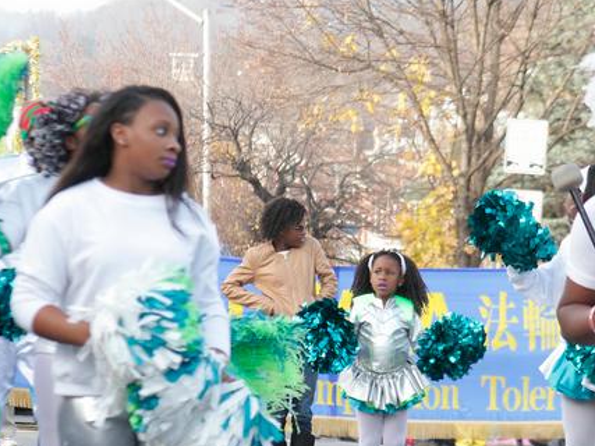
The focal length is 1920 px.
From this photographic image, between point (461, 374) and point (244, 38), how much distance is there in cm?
1876

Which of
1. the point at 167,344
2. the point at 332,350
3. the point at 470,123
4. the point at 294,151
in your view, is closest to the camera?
the point at 167,344

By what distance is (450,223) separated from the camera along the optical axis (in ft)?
127

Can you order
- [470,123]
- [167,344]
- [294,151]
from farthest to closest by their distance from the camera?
[294,151] > [470,123] > [167,344]

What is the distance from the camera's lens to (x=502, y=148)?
29795mm

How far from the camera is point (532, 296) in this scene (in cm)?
862

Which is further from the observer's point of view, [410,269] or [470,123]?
[470,123]

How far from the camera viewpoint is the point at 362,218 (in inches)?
1781

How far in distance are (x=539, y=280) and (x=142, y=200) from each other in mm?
3120

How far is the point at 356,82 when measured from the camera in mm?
29956

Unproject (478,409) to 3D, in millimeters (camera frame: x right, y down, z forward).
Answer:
(1947, 2001, 20489)

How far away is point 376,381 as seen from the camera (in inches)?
467

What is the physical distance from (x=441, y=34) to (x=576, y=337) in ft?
80.6

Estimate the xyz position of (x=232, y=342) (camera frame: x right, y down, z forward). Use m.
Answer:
(-0.20, 0.37, 6.00)

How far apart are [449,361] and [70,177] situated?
582cm

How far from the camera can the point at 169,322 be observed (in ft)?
17.4

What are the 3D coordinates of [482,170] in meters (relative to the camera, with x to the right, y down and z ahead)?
(2.86, -0.81, 29.47)

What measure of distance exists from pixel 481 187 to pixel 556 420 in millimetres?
10229

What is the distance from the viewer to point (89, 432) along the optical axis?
218 inches

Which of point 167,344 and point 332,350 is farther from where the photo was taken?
point 332,350

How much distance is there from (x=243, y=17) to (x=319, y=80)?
164cm

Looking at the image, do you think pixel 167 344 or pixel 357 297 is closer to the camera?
pixel 167 344

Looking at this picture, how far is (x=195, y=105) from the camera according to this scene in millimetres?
49675
